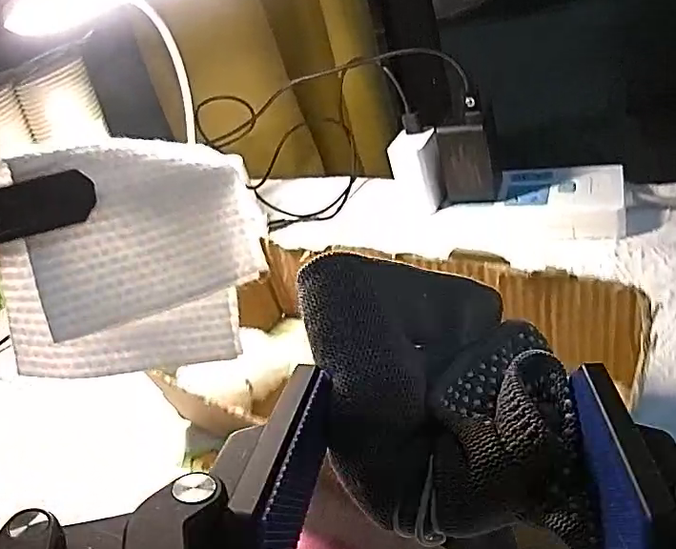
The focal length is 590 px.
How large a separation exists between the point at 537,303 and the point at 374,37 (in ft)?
1.515

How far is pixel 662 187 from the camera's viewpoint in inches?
16.87

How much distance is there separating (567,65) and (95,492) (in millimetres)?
776

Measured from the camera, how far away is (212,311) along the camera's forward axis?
238 millimetres

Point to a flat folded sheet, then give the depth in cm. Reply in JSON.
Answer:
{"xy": [133, 257], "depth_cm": 20.9}

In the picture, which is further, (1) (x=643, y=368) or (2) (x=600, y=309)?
(2) (x=600, y=309)

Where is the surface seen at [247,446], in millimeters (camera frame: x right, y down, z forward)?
(-17, 30, 100)

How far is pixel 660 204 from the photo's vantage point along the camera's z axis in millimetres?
413

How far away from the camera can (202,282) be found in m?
0.228

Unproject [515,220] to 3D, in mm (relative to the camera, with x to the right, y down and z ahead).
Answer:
(133, -40, 427)

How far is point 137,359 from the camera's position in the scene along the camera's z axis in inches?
8.81

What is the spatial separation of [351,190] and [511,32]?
397mm

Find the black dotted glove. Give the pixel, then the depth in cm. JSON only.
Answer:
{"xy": [448, 410], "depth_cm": 11.7}

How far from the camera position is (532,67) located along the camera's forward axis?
2.550 feet

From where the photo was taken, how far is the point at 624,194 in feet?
1.337

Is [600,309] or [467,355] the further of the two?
[600,309]

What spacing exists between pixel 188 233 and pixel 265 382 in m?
0.156

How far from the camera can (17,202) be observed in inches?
6.86

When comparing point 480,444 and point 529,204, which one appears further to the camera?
point 529,204
